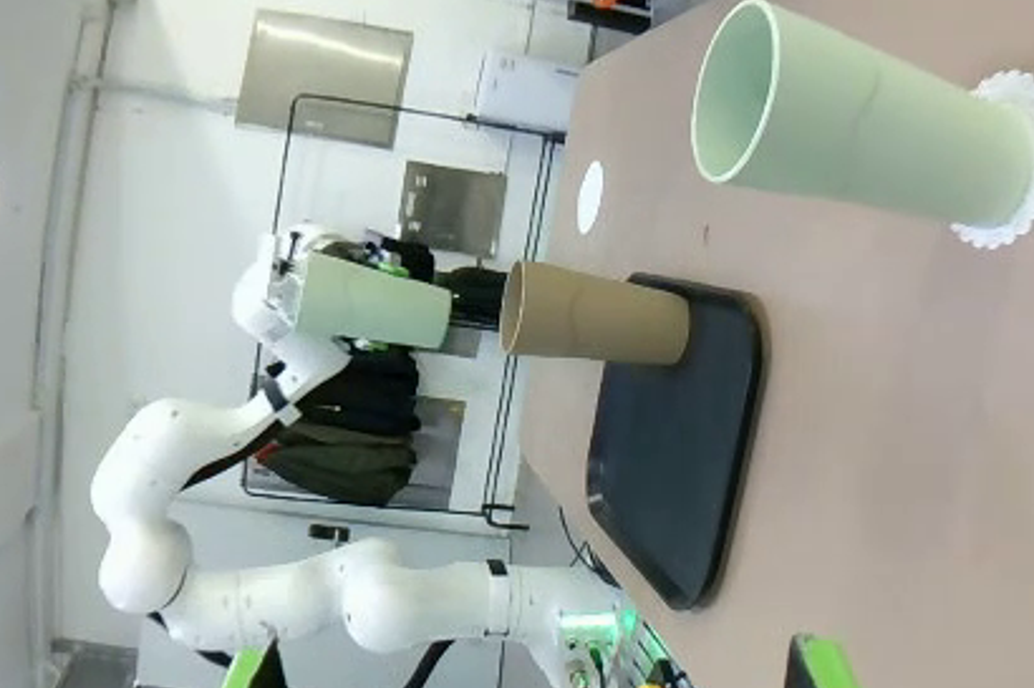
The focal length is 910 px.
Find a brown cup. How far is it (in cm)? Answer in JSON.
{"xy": [563, 313], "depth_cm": 76.9}
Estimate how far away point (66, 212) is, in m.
4.05
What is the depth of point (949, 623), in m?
0.43
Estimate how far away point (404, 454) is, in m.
4.42
